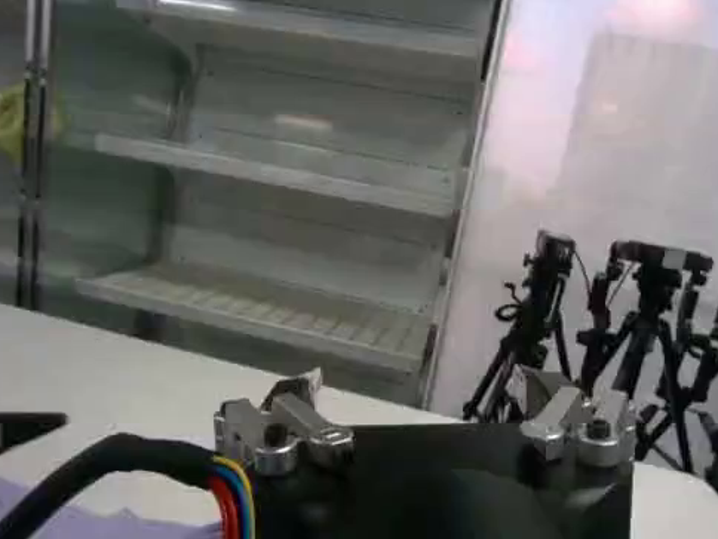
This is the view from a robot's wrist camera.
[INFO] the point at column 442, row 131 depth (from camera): 145 centimeters
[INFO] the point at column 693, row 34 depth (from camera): 141 centimeters
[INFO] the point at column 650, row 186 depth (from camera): 149 centimeters
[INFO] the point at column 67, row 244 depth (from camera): 127 centimeters
